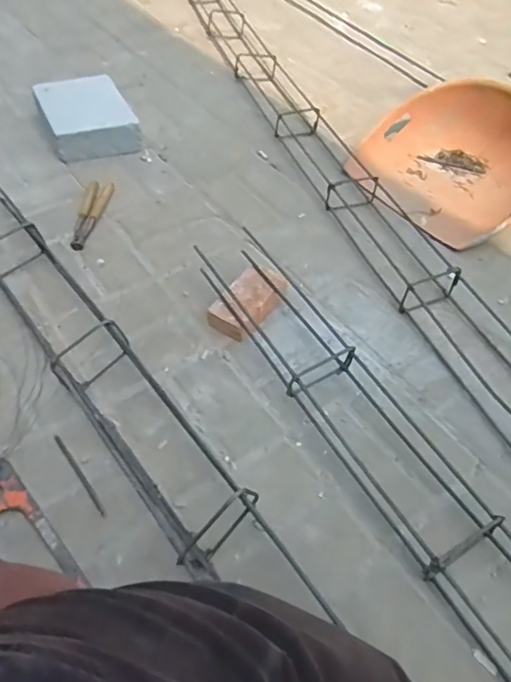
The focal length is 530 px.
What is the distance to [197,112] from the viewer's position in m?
1.429

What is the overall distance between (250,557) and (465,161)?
1.089 meters

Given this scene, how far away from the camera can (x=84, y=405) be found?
0.805 metres

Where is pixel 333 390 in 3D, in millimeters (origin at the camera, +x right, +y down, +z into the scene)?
(130, 82, 892)

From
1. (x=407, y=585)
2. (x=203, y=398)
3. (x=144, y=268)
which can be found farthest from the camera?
(x=144, y=268)

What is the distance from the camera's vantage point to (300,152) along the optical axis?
131.4 centimetres

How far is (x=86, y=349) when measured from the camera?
2.894ft

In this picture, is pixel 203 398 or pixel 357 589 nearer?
pixel 357 589

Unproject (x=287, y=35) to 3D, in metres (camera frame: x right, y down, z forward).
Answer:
(0.103, -0.981, 1.714)

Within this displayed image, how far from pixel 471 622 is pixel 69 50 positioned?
1780 mm

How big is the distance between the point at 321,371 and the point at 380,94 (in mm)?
1001

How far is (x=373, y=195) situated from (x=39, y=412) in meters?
0.827

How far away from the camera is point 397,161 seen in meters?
1.316

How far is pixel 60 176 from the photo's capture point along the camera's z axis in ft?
4.069

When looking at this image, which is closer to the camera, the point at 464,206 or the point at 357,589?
the point at 357,589

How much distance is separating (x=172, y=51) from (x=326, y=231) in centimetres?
92.3

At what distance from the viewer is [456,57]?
169.2cm

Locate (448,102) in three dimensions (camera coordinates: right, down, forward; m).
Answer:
(0.465, -0.575, 1.287)

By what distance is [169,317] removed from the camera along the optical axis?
3.236ft

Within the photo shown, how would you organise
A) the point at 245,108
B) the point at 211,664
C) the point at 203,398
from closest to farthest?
1. the point at 211,664
2. the point at 203,398
3. the point at 245,108

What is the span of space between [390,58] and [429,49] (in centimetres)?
22.5

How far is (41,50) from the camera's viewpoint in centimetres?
160.6

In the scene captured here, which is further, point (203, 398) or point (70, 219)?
point (70, 219)
